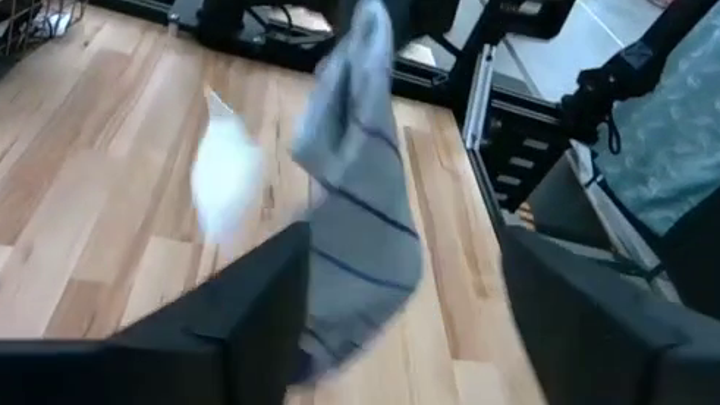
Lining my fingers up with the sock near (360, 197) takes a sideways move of 1.2 centimetres to the left.
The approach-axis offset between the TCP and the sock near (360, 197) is 4.0 centimetres.
